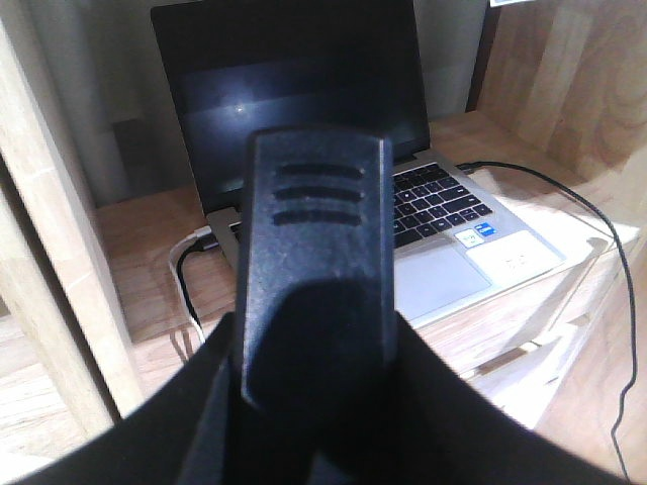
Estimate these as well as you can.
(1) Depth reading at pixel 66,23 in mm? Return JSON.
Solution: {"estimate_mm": 510}
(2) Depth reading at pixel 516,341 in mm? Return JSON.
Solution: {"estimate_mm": 586}
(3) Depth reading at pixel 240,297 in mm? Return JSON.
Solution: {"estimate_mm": 95}
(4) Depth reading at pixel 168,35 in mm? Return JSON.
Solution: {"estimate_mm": 491}
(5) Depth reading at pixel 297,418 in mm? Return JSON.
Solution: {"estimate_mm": 91}
